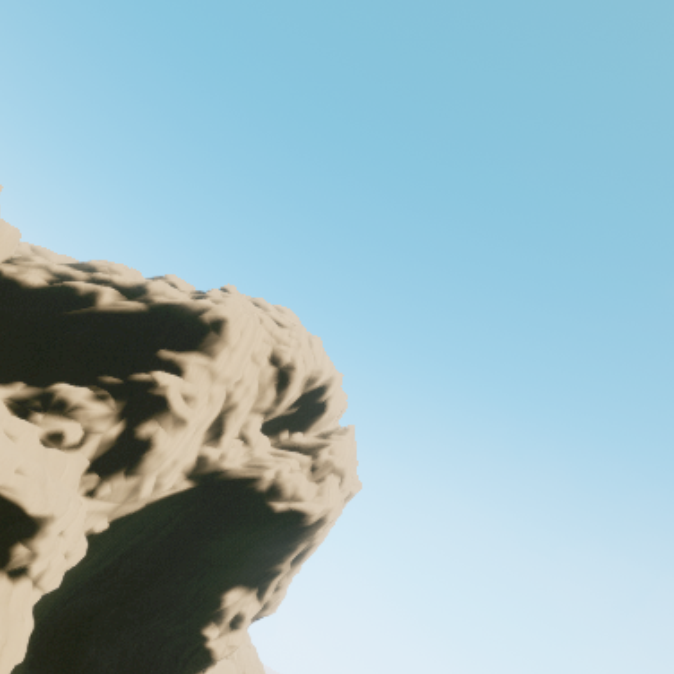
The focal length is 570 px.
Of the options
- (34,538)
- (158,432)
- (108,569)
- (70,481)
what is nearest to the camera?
(34,538)

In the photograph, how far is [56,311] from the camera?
1326 inches

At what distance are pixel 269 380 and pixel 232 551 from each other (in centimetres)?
1211

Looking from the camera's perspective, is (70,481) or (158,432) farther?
(158,432)

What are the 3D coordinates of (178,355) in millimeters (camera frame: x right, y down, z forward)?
(-9897, 996, 35241)

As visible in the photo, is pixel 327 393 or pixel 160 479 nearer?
pixel 160 479

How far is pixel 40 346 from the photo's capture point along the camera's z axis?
107 ft

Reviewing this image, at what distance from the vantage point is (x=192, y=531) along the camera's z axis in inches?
1584

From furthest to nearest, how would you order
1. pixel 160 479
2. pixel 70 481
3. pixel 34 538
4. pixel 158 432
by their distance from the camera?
pixel 160 479, pixel 158 432, pixel 70 481, pixel 34 538

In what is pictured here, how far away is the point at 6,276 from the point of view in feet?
113

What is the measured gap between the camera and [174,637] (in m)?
43.9

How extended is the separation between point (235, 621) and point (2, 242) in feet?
106

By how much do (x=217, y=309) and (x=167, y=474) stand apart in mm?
10464

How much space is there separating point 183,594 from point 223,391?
49.6 feet

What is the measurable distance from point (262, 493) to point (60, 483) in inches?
637

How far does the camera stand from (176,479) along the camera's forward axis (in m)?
37.5

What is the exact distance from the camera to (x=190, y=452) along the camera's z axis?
37.3m

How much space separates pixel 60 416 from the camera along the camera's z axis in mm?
29945

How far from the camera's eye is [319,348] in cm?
4627

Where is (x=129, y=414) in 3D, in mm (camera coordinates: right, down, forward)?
(-11755, 4190, 32566)

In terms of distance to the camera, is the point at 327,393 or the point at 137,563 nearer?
the point at 137,563

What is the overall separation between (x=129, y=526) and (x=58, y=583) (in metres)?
6.33

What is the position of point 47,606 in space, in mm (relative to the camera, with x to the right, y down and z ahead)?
(-18164, 16415, 37597)
